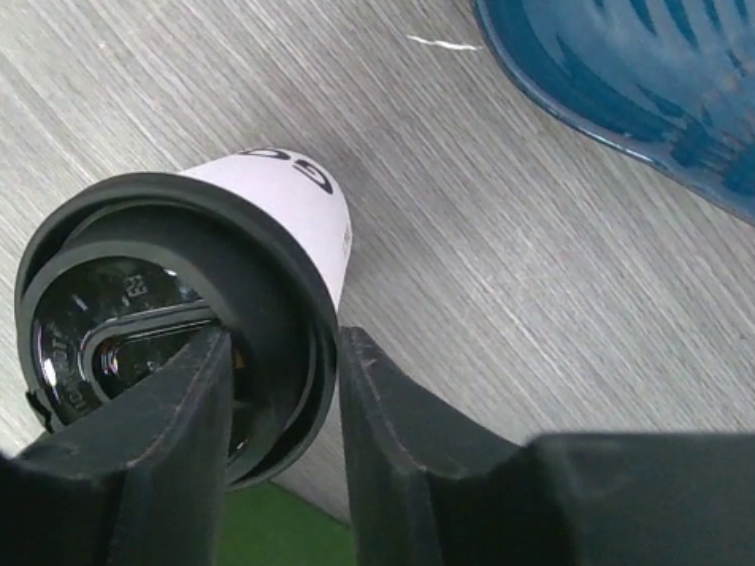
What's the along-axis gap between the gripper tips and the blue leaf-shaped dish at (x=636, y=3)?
3.8 in

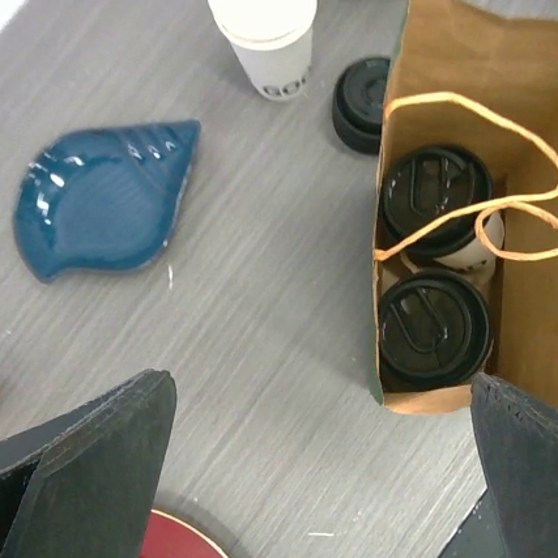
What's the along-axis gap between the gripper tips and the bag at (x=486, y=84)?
9.0 in

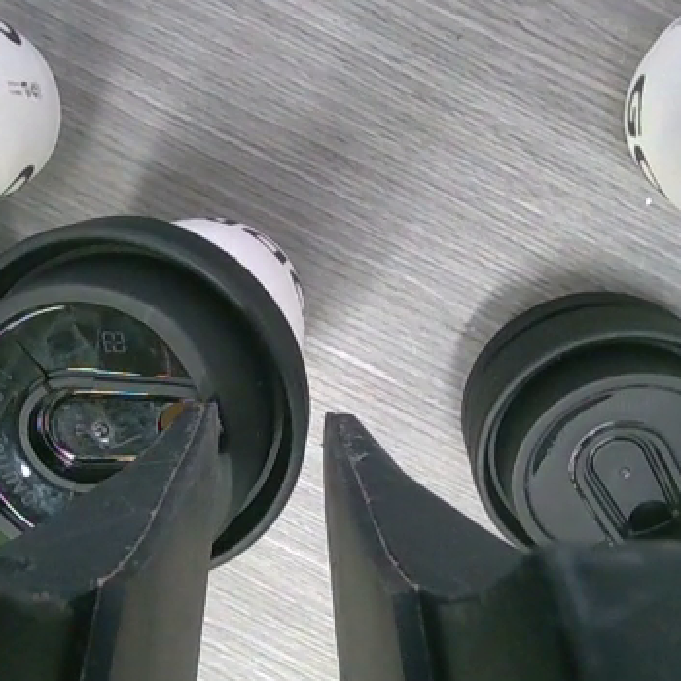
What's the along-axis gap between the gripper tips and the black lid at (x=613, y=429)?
1.7 in

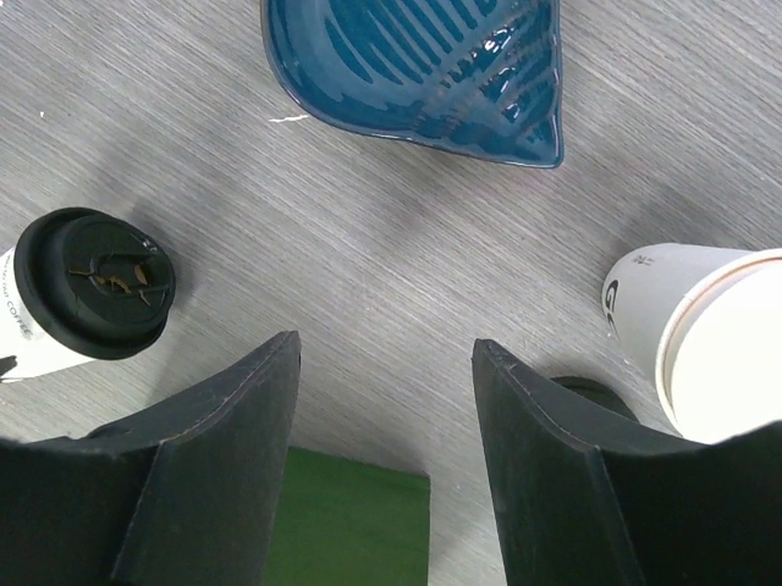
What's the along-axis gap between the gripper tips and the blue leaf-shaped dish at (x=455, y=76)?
6.7 in

